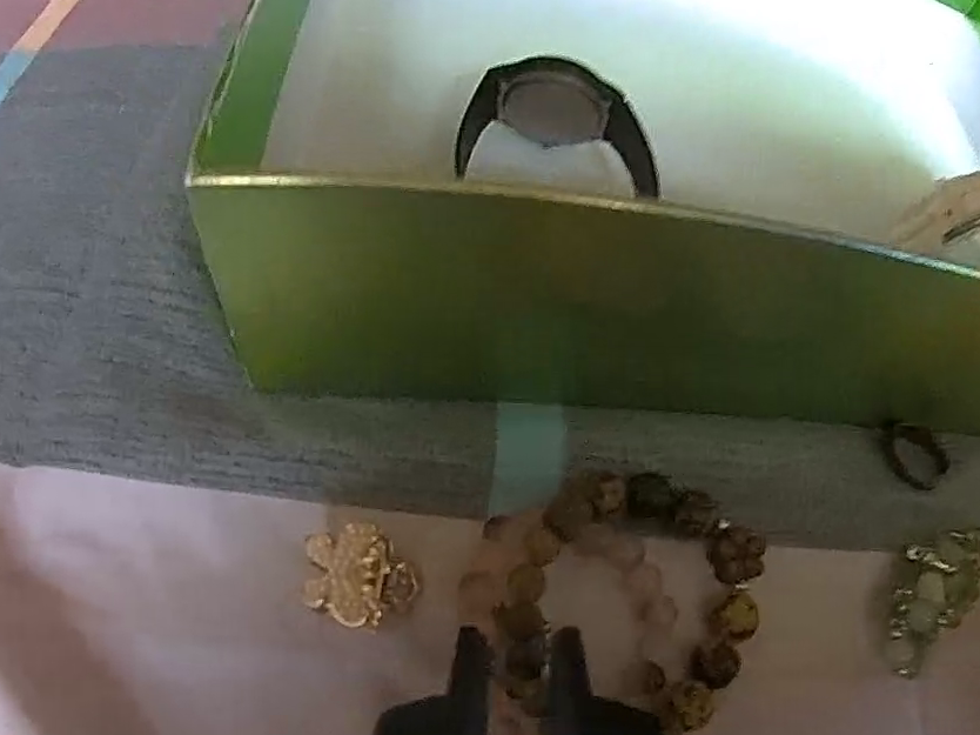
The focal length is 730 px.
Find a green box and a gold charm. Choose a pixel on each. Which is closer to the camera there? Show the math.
Green box: pixel (360, 288), depth ≈ 12.3 cm
Gold charm: pixel (360, 580), depth ≈ 14.8 cm
Compare the depths: 12.3 < 14.8
Closer: green box
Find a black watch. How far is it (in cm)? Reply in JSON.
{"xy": [556, 102], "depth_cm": 18.3}
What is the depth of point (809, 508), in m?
0.172
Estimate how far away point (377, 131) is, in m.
0.194
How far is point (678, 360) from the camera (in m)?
0.149
